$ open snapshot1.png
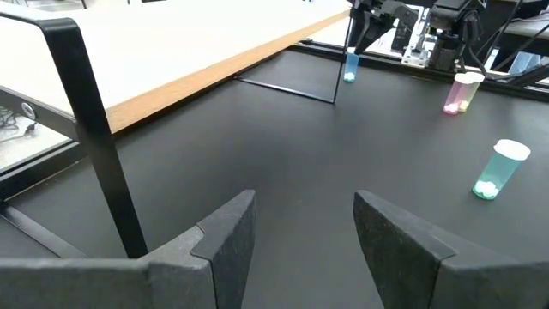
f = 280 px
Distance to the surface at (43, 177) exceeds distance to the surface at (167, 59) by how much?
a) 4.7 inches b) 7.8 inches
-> a) 4.7 inches
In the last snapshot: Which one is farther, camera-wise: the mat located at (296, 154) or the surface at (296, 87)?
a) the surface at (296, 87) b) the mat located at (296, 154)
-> a) the surface at (296, 87)
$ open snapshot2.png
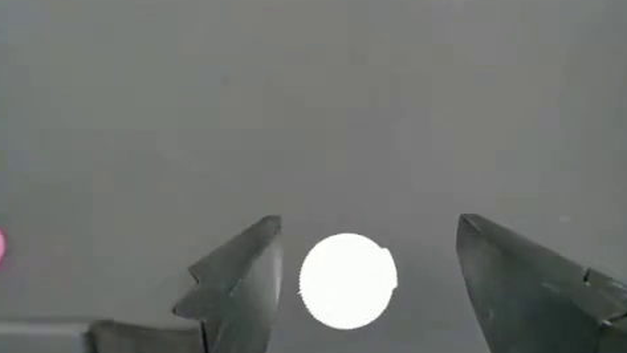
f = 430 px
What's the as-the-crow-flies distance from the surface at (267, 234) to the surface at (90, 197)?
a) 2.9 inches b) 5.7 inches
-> b) 5.7 inches
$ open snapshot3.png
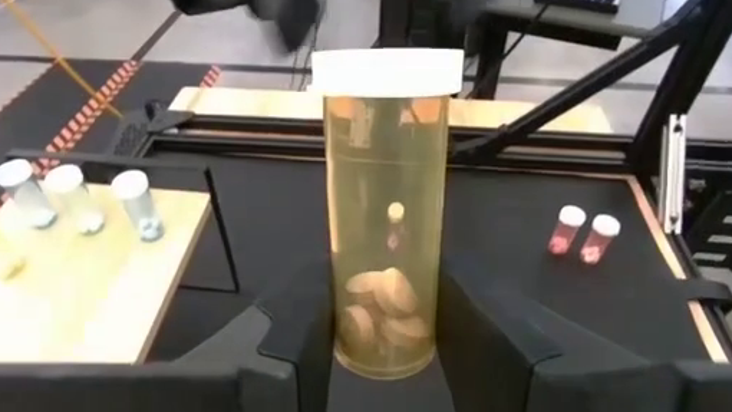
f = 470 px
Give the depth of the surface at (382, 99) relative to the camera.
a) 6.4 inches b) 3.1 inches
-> b) 3.1 inches
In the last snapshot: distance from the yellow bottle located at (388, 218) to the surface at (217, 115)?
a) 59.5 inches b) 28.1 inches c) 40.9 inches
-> b) 28.1 inches
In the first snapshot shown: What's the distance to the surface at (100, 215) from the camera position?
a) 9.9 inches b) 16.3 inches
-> a) 9.9 inches
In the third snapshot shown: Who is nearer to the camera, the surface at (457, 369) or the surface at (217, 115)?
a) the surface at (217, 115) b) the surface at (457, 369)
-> b) the surface at (457, 369)
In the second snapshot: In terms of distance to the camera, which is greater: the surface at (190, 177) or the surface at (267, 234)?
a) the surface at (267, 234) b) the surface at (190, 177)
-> b) the surface at (190, 177)
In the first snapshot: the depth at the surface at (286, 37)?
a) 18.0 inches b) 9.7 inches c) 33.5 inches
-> b) 9.7 inches
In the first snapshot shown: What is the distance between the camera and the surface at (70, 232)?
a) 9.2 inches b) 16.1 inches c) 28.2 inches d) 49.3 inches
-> a) 9.2 inches
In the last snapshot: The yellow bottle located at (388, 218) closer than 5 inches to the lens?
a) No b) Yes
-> b) Yes
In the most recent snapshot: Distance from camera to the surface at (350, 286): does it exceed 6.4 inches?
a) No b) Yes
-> a) No
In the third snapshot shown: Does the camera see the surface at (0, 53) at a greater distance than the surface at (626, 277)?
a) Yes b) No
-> a) Yes
